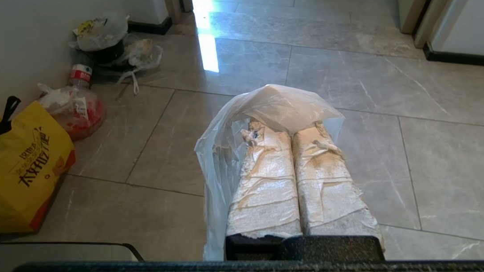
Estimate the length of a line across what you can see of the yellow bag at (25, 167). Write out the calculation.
Physical span: about 30.6 cm
Edges: (25, 108), (25, 231)
Span in pixels = 231 - 108 = 123 px
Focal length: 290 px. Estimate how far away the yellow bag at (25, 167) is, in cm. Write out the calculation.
Distance = focal length * physical span / span in pixels = 290 * 30.6 / 123 = 72.1 cm
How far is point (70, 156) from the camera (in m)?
0.836
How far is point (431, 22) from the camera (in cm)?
121.5
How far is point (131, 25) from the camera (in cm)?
136.8
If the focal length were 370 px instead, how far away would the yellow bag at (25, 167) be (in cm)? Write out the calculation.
Distance = focal length * physical span / span in pixels = 370 * 30.6 / 123 = 92.0 cm
